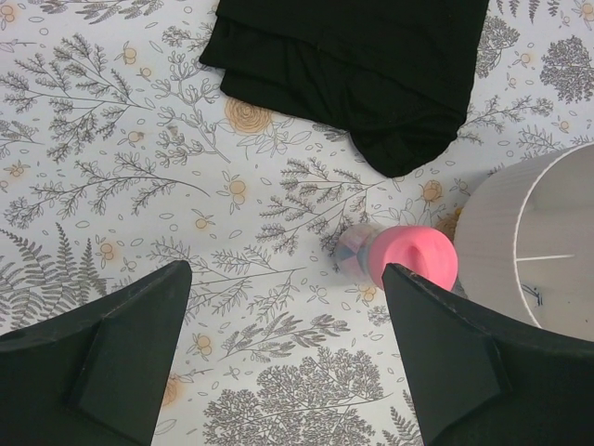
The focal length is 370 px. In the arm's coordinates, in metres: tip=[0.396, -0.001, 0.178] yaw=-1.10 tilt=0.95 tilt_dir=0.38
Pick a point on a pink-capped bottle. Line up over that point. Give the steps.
Pink-capped bottle: at (368, 246)
Going straight down, the gripper lands at: (266, 259)
Gap right in the image ~ 0.058 m
Gap up in the image ~ 0.010 m
Image right, in the arm's axes = (cos(yaw), sin(yaw)) = (cos(-1.10), sin(-1.10)) = (0.454, -0.891)
Image up, in the arm's axes = (-sin(yaw), cos(yaw)) = (0.891, 0.454)
Move = gap right * image right + gap up * image up = 0.058 * (0.454, -0.891) + 0.010 * (0.891, 0.454) = (0.035, -0.047) m
Goal = tip + move = (0.396, -0.001) + (0.035, -0.047) = (0.431, -0.048) m
Distance to move = sqrt(0.035**2 + (-0.047)**2) = 0.059 m
Lined up to begin with (within 0.02 m)? 0.059 >= 0.02, so no
